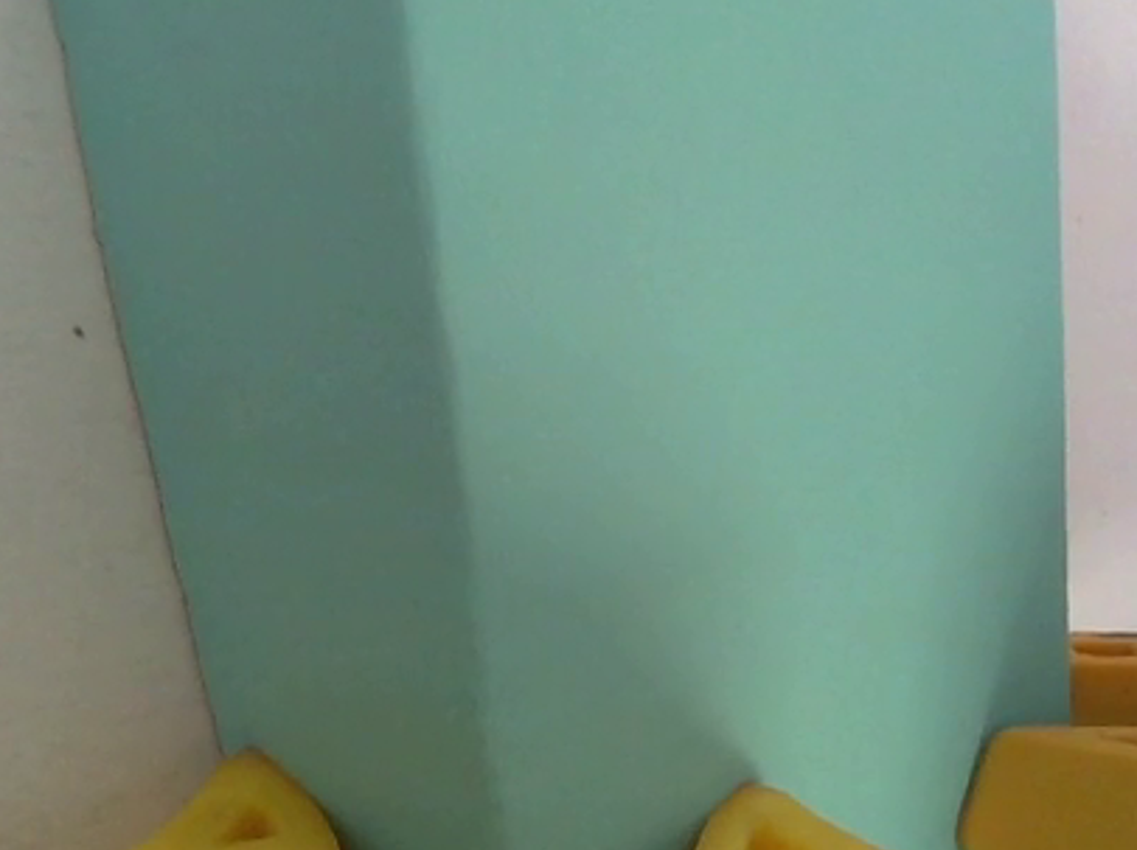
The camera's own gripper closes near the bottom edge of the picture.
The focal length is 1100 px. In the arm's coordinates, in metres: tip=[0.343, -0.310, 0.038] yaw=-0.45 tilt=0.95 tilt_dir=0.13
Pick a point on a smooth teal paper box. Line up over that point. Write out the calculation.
Smooth teal paper box: pixel (576, 200)
Going straight down, the gripper lands at: (373, 794)
Offset right in the picture ≈ -0.015 m (measured in the arm's xy plane; from this camera angle, the point appears right of the landing spot)
Offset up in the picture ≈ 0.050 m
Picture right, in the arm's axes = (cos(yaw), sin(yaw)) = (cos(-0.45), sin(-0.45)) = (0.900, -0.435)
Picture up, in the arm's axes = (-sin(yaw), cos(yaw)) = (0.435, 0.900)
Move = offset right · picture right + offset up · picture up = -0.015 · (0.900, -0.435) + 0.050 · (0.435, 0.900) = (0.008, 0.052) m
New position = tip + move = (0.343, -0.310) + (0.008, 0.052) = (0.351, -0.258) m
Distance to move = √(0.008² + 0.052²) = 0.053 m
Lined up already (within 0.02 m)? 0.053 ≥ 0.02, so no
